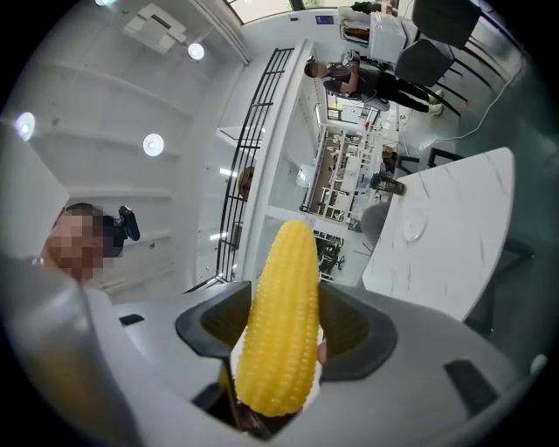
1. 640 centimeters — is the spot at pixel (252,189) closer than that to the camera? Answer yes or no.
yes
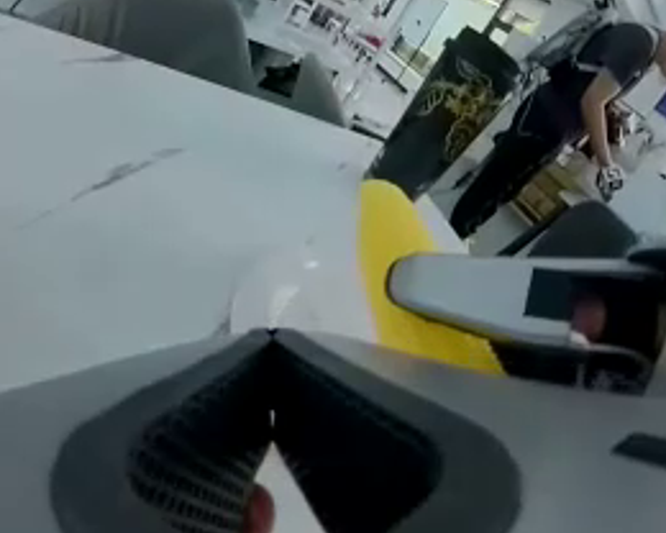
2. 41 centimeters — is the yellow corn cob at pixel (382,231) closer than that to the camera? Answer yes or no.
yes
